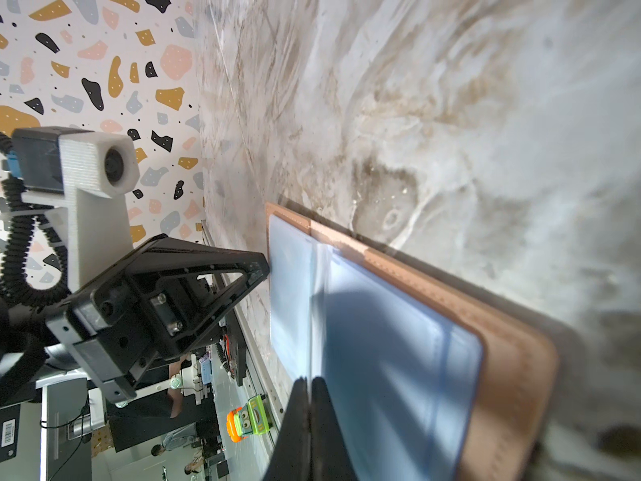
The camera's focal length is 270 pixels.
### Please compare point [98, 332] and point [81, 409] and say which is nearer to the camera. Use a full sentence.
Comparing point [98, 332] and point [81, 409], the smaller distance from the camera belongs to point [98, 332].

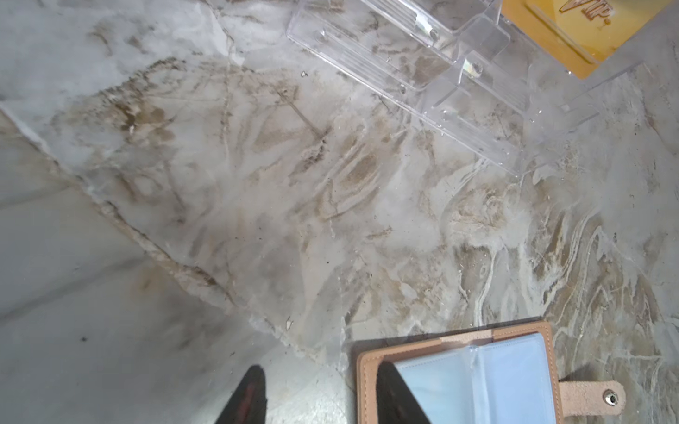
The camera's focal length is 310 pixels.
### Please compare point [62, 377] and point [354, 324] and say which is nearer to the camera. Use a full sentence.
Comparing point [62, 377] and point [354, 324], the smaller distance from the camera belongs to point [62, 377].

